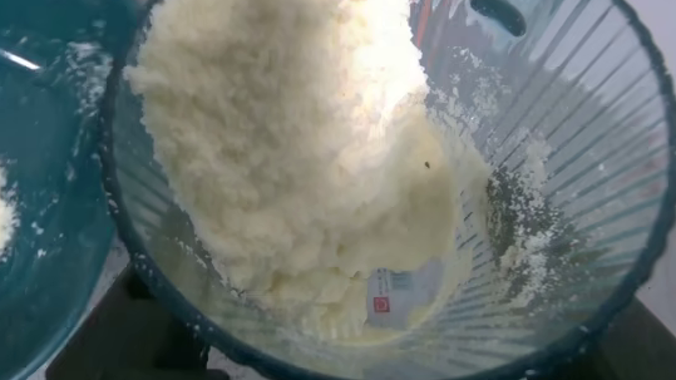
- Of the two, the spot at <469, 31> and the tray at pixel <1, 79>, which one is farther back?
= tray at pixel <1, 79>
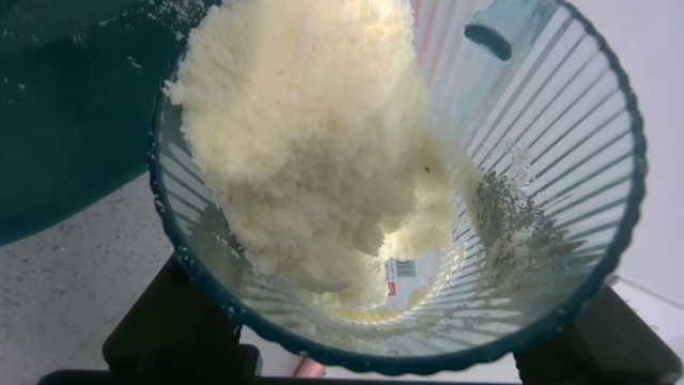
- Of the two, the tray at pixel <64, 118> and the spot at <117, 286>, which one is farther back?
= spot at <117, 286>
